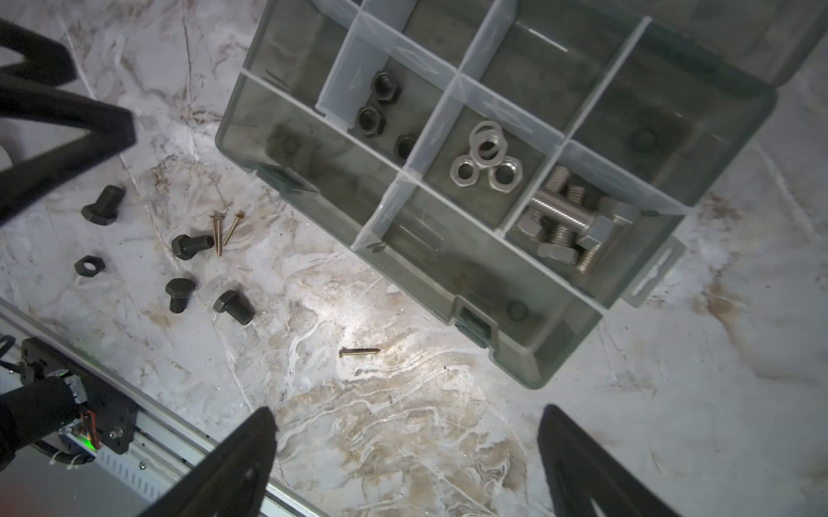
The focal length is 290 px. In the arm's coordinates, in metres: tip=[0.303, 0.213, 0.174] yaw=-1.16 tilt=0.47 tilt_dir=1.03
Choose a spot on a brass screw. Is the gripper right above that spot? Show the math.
Brass screw: at (343, 350)
Where the gripper would land: (451, 320)
Error right in the picture ≈ -0.108 m
Error up in the picture ≈ -0.048 m
Picture right, in the arm's axes = (cos(yaw), sin(yaw)) = (cos(-1.16), sin(-1.16)) = (0.399, -0.917)
Picture up, in the arm's axes = (-sin(yaw), cos(yaw)) = (0.917, 0.399)
Move = error right × picture right + error up × picture up = -0.108 × (0.399, -0.917) + (-0.048) × (0.917, 0.399) = (-0.087, 0.080) m
Goal = tip + move = (0.303, 0.213) + (-0.087, 0.080) = (0.216, 0.293) m
Distance to move = √((-0.087)² + 0.080²) = 0.118 m
Lined up (within 0.02 m)? 0.118 ≥ 0.02, so no
